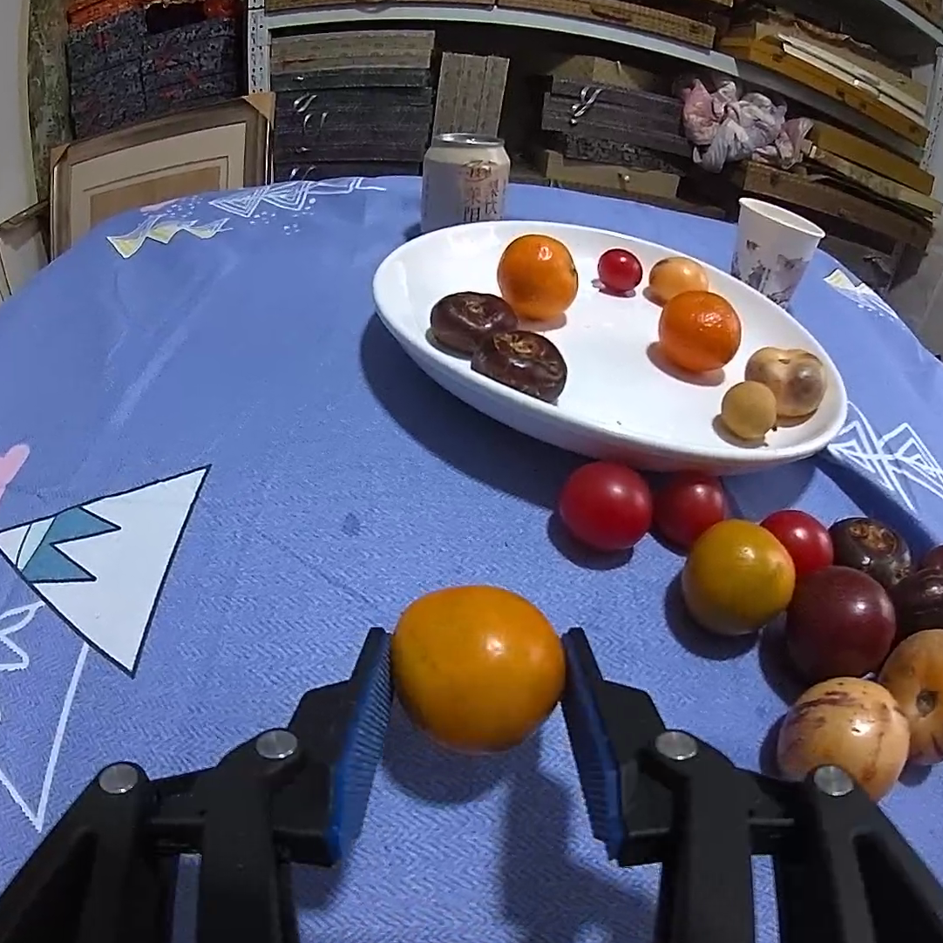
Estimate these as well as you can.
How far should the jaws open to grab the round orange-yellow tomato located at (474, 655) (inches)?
1.4 in
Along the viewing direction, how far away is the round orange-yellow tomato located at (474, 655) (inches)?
4.0 in
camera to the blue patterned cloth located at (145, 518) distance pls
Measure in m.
0.179 m
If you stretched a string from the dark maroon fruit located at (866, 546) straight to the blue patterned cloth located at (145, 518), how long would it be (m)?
0.285 m
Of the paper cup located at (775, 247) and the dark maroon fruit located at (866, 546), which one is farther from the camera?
the paper cup
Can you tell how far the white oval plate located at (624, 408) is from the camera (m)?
0.234 m
